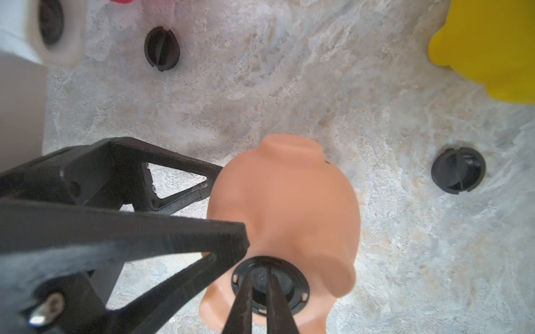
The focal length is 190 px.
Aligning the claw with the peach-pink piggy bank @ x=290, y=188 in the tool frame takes 1.5cm to the right and 3.9cm up.
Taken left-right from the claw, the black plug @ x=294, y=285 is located 1.8cm to the right.
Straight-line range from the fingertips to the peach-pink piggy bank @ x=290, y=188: 4.8cm.
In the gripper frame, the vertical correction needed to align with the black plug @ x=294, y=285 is 0.2cm down.
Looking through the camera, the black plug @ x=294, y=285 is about 9.7cm away.
